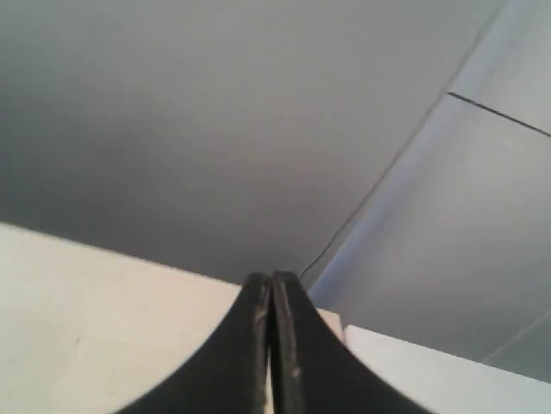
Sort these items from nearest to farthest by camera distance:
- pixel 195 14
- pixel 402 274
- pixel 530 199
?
pixel 195 14 < pixel 530 199 < pixel 402 274

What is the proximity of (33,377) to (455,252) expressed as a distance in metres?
0.902

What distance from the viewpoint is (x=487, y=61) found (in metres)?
0.815

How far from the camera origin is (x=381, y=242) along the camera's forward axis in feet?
3.434

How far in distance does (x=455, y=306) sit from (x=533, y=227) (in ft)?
0.977

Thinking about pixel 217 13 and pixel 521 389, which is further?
pixel 521 389

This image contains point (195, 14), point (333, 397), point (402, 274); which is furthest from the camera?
point (402, 274)

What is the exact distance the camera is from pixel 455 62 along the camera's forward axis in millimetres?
824

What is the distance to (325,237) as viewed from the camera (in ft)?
3.591

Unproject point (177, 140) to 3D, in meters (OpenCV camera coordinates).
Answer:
(-0.206, -0.141, 0.896)

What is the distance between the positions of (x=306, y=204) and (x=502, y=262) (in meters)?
0.512

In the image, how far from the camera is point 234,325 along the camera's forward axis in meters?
0.088

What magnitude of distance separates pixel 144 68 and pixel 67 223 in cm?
45.4

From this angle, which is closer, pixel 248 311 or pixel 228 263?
pixel 248 311

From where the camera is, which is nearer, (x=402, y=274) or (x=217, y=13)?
(x=217, y=13)

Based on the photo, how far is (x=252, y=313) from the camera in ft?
0.302

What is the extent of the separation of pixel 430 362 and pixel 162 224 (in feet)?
2.167

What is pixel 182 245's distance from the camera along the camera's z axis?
1.091m

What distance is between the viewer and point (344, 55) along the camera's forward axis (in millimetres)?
806

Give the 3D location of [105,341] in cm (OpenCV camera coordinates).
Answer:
(-25.3, 19.9, 65.0)

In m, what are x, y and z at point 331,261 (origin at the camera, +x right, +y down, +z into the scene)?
(0.149, 0.146, 1.153)

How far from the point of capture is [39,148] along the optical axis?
898 mm

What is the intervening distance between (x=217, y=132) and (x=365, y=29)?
35.3 centimetres
